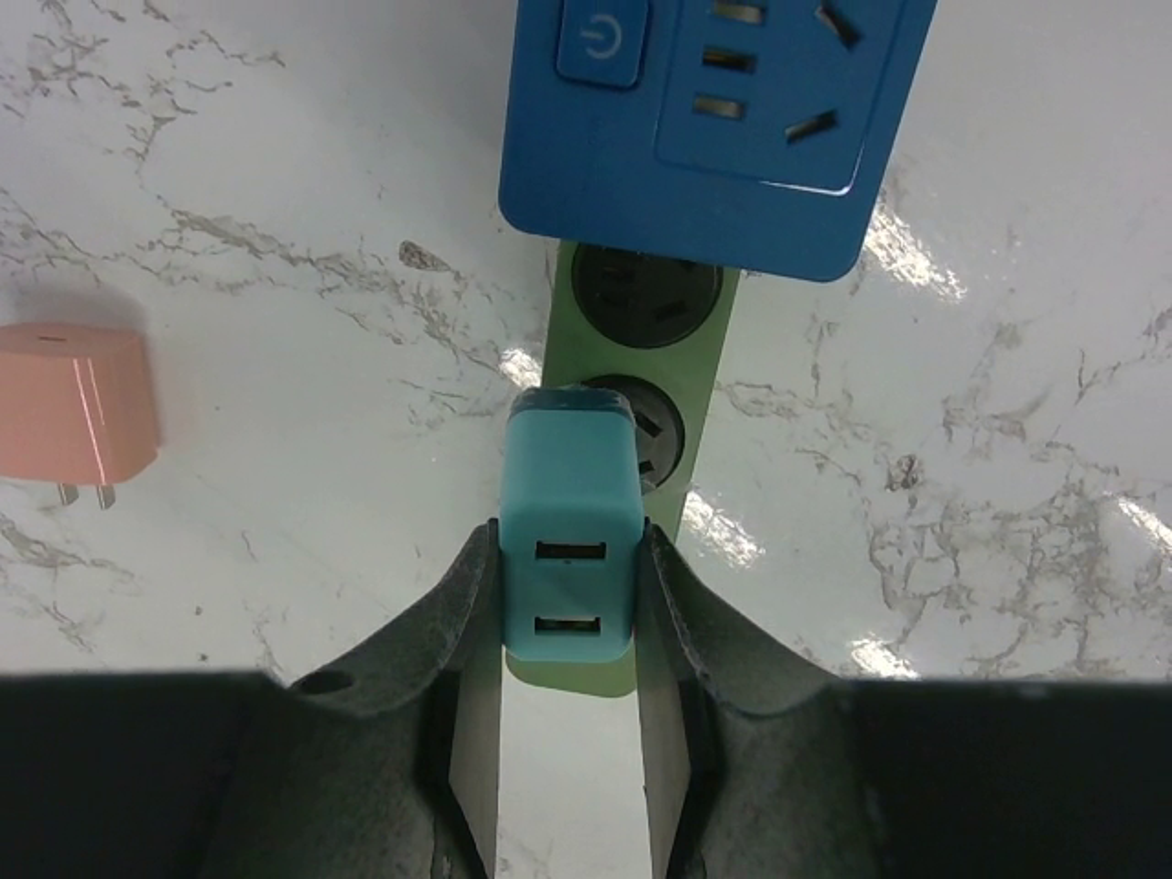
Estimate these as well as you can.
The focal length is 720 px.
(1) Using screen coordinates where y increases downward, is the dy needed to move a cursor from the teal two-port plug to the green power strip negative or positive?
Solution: negative
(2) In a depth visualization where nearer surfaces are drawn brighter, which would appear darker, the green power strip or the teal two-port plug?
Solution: the green power strip
